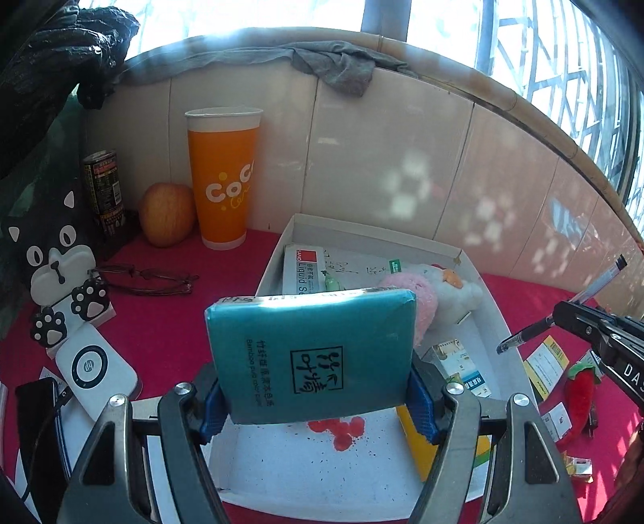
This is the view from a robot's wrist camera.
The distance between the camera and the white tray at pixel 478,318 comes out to 25.6 centimetres.
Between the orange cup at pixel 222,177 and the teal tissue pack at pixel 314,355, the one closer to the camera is the teal tissue pack.
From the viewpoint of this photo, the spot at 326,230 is 32.1 centimetres away.
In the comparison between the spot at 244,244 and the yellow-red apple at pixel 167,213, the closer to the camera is the yellow-red apple at pixel 167,213.
